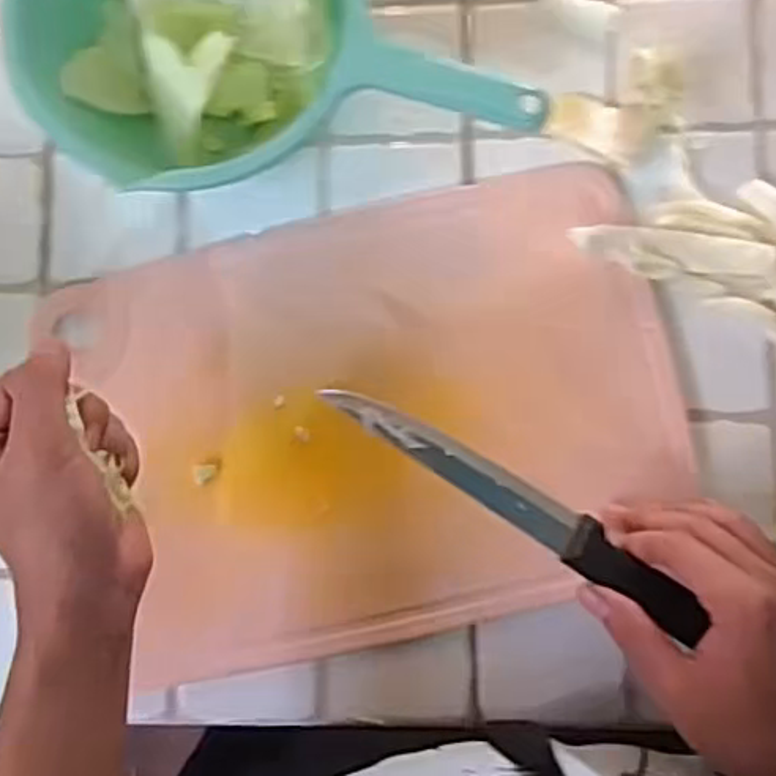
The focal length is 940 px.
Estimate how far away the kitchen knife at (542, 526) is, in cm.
45.3
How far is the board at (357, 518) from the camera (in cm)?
52.1
